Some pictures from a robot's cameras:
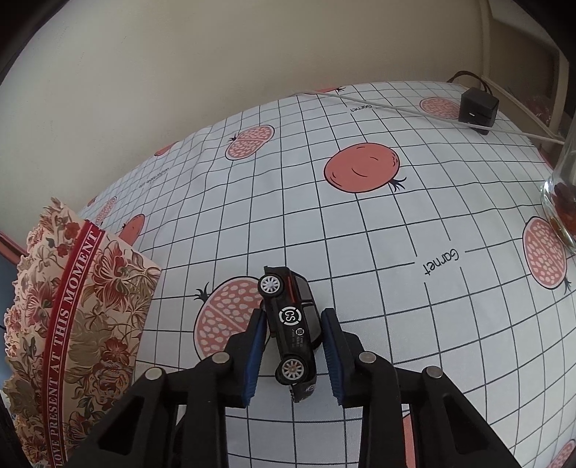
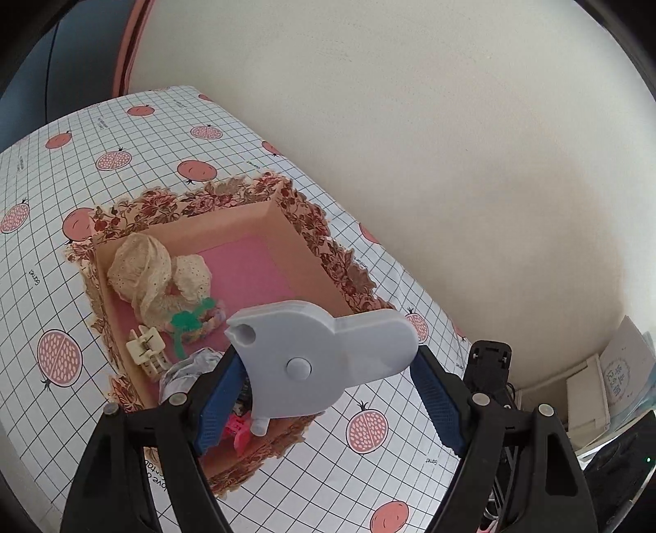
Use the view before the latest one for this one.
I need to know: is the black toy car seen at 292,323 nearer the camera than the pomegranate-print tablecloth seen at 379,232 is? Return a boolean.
true

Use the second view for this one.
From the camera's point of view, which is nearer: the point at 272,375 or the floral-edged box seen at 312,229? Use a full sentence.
Out of the point at 272,375 and the floral-edged box seen at 312,229, closest to the camera is the point at 272,375.

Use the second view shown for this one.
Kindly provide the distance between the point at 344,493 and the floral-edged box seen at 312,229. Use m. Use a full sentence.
The Euclidean distance from the point at 344,493 to the floral-edged box seen at 312,229 measures 0.318 m.

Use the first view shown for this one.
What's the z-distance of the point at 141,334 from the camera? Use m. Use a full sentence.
The point at 141,334 is at a depth of 0.146 m.

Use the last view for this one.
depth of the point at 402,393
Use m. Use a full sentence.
The distance from the camera to the point at 402,393 comes out to 0.341 m.

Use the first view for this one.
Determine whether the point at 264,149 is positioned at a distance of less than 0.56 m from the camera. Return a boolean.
true

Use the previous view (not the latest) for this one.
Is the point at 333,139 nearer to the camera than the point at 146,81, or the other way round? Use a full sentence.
Comparing the point at 146,81 with the point at 333,139, the nearer to the camera is the point at 333,139.

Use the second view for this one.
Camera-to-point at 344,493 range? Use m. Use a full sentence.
The estimated depth of the point at 344,493 from the camera is 0.221 m.

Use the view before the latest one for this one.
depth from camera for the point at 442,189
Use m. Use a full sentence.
The distance from the camera to the point at 442,189 comes out to 0.143 m.

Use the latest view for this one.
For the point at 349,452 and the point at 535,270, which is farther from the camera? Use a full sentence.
Measured from the camera, the farther of the point at 349,452 and the point at 535,270 is the point at 535,270.

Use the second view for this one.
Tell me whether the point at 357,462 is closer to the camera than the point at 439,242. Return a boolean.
true

